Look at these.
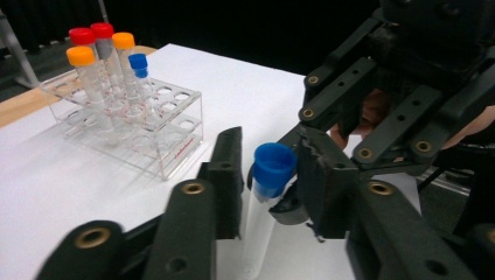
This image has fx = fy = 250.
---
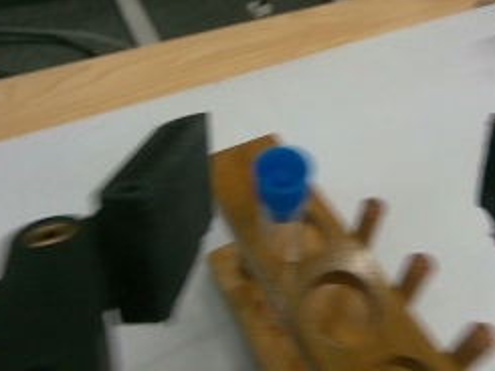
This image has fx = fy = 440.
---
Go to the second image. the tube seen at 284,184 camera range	12 cm
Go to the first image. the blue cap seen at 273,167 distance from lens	10 cm
